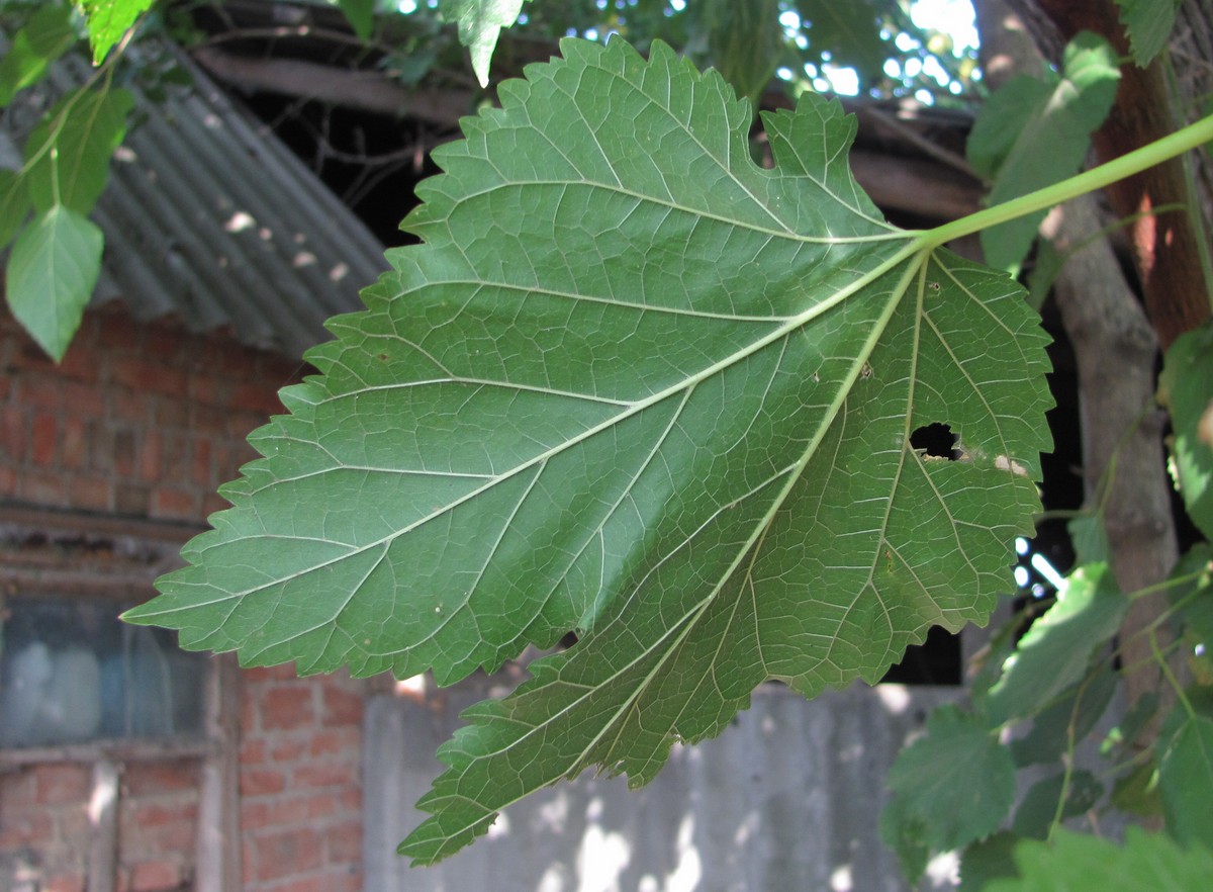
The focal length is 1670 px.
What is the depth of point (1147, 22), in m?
0.535
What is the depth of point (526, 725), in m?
0.504
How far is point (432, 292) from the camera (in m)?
0.494
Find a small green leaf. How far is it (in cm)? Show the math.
Position in the image: (1039, 136)
Endpoints: (982, 245), (1093, 34)
Span in pixels = sqrt((1093 - 982)^2 + (245 - 34)^2) = 238 px
True span ≈ 9.5 cm
Distance = focal length * true span / span in pixels = 1670 * 9.5 / 238 = 66.7 cm
